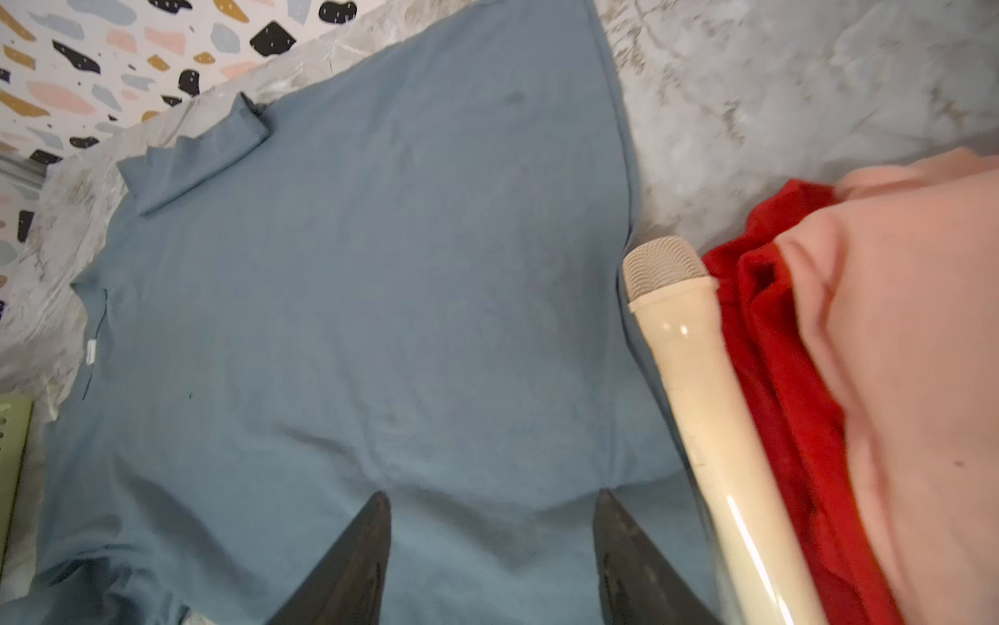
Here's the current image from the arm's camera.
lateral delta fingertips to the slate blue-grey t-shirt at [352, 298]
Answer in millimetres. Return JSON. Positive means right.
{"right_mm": -120}
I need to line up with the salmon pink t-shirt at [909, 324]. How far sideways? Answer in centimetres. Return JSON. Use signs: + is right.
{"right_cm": 17.1}
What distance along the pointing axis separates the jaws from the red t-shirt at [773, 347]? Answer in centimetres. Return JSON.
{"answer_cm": 8.6}
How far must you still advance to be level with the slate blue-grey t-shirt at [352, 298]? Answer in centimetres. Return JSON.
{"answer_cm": 21.9}
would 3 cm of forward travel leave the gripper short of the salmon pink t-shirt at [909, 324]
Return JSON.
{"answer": true}
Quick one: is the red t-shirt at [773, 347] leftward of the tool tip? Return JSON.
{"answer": false}
